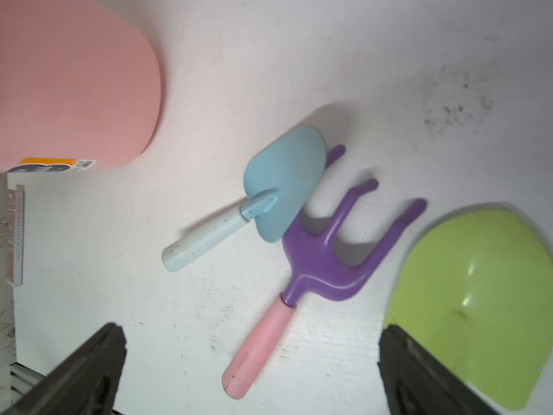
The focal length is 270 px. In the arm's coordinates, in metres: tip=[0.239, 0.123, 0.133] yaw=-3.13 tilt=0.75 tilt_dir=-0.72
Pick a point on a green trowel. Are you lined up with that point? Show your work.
Green trowel: at (478, 302)
Spot straight below the gripper: (338, 265)
Gap right in the image ≈ 0.075 m
Gap up in the image ≈ -0.011 m
Image right, in the arm's axes = (cos(yaw), sin(yaw)) = (cos(-3.13), sin(-3.13)) = (-1.000, -0.012)
Image up, in the arm's axes = (-sin(yaw), cos(yaw)) = (0.012, -1.000)
Move = gap right × image right + gap up × image up = 0.075 × (-1.000, -0.012) + (-0.011) × (0.012, -1.000) = (-0.075, 0.010) m
Goal = tip + move = (0.239, 0.123) + (-0.075, 0.010) = (0.164, 0.133) m
Distance to move = √((-0.075)² + 0.010²) = 0.076 m
Lined up (within 0.02 m)? 0.076 ≥ 0.02, so no
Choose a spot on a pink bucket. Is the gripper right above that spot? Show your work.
Pink bucket: at (29, 87)
Spot straight below the gripper: (338, 265)
Gap right in the image ≈ -0.197 m
Gap up in the image ≈ 0.118 m
Image right, in the arm's axes = (cos(yaw), sin(yaw)) = (cos(-3.13), sin(-3.13)) = (-1.000, -0.012)
Image up, in the arm's axes = (-sin(yaw), cos(yaw)) = (0.012, -1.000)
Move = gap right × image right + gap up × image up = -0.197 × (-1.000, -0.012) + 0.118 × (0.012, -1.000) = (0.198, -0.116) m
Goal = tip + move = (0.239, 0.123) + (0.198, -0.116) = (0.437, 0.007) m
Distance to move = √(0.198² + (-0.116)²) = 0.229 m
Lined up (within 0.02 m)? 0.229 ≥ 0.02, so no
